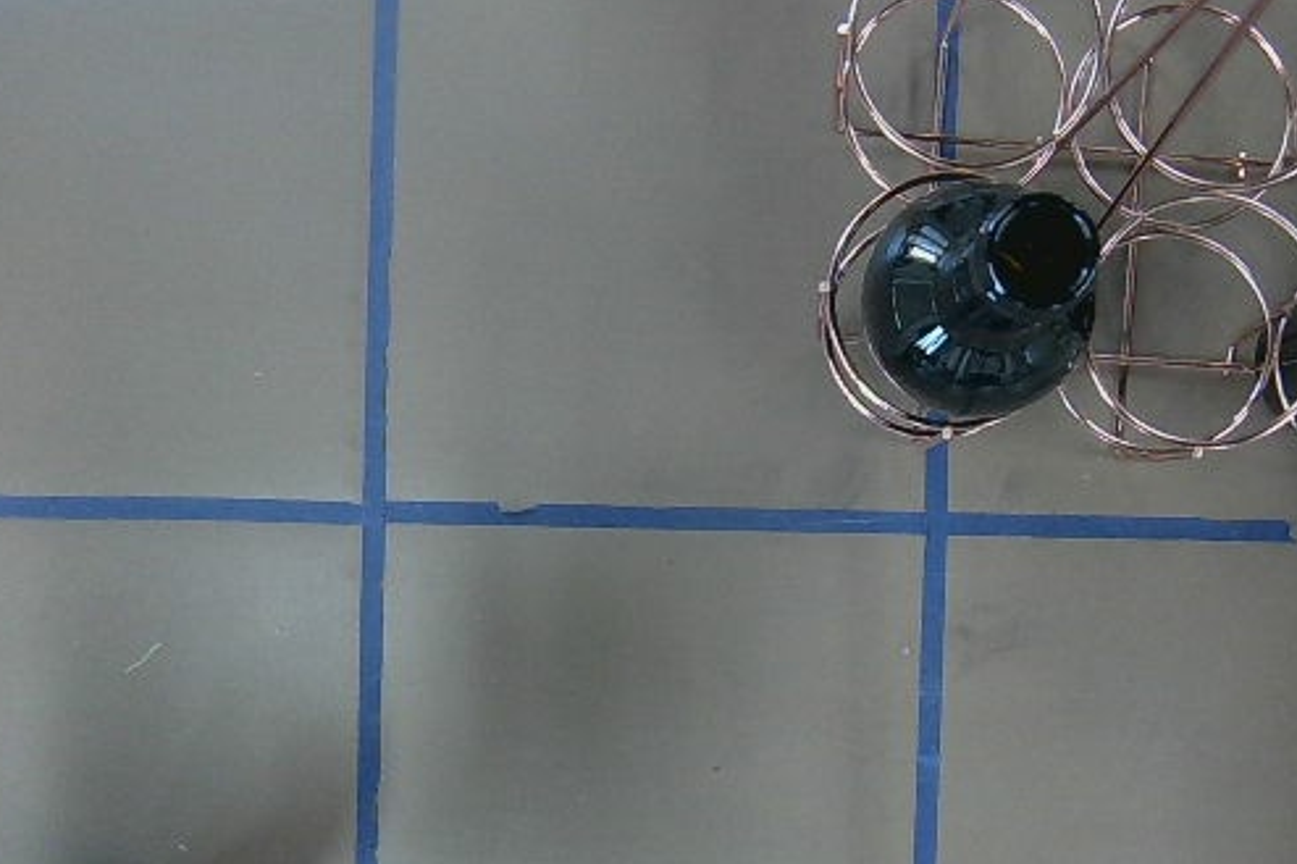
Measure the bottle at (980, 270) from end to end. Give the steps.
Real span: about 6.9 cm
Edges: (968, 416), (988, 183)
Span in pixels = sqrt((988 - 968)^2 + (416 - 183)^2) = 234 px
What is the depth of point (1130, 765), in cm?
53.0
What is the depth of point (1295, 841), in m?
0.530
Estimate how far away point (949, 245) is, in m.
0.336
